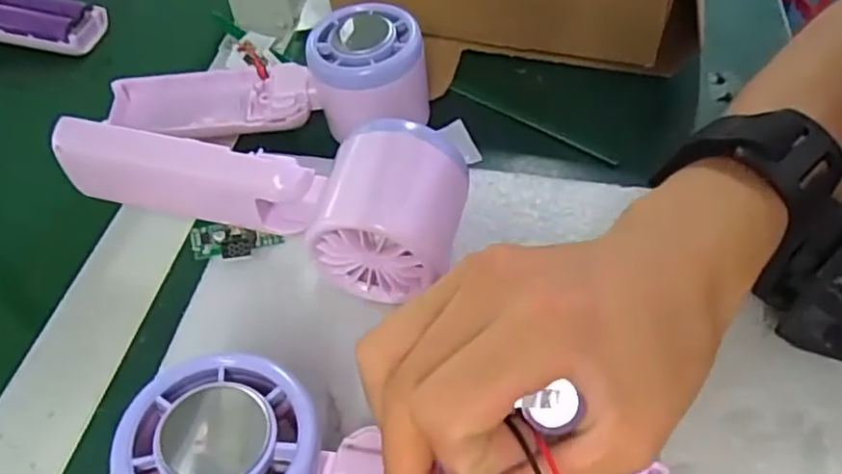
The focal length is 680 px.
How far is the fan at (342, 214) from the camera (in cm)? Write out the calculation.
Endpoints: (65, 175), (470, 177)
Actual span ≈ 16.9 cm
Span in pixels = √((470 - 65)² + (177 - 175)²) = 405 px
Distance = focal length × actual span / span in pixels = 680 × 16.9 / 405 = 28.4 cm
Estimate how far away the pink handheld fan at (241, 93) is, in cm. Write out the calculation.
Endpoints: (108, 120), (424, 57)
Actual span ≈ 16.8 cm
Span in pixels = √((424 - 108)² + (120 - 57)²) = 322 px
Distance = focal length × actual span / span in pixels = 680 × 16.8 / 322 = 35.5 cm
